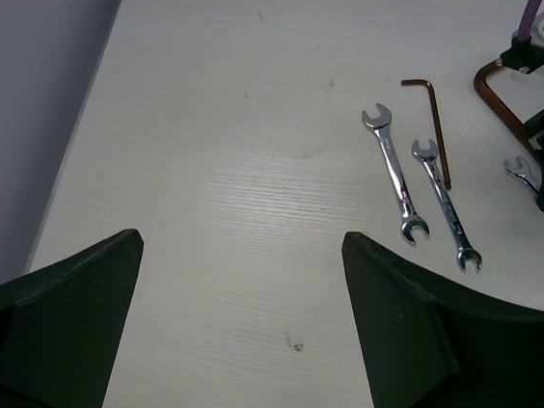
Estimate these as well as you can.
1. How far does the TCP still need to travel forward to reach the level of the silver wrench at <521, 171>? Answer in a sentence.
The gripper's remaining advance to be level with the silver wrench at <521, 171> is 162 mm.
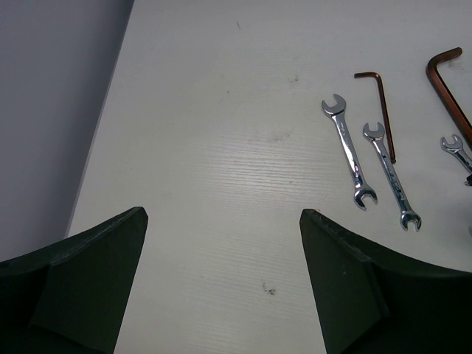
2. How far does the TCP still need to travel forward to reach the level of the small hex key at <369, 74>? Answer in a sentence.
The gripper's remaining advance to be level with the small hex key at <369, 74> is 261 mm.
